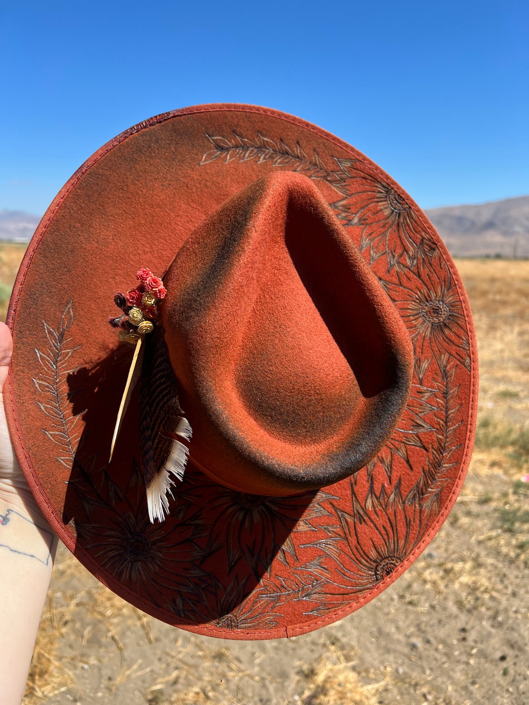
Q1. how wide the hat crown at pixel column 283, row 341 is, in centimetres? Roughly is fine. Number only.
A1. 19

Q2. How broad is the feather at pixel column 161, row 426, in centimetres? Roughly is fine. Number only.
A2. 3

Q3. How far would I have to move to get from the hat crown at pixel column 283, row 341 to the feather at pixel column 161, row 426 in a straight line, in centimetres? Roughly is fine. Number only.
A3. 10

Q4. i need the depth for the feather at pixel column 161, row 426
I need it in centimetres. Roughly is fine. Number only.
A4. 45

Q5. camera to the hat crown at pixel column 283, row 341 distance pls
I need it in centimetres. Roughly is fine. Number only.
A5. 42

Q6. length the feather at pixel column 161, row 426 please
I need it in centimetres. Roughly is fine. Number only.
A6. 13

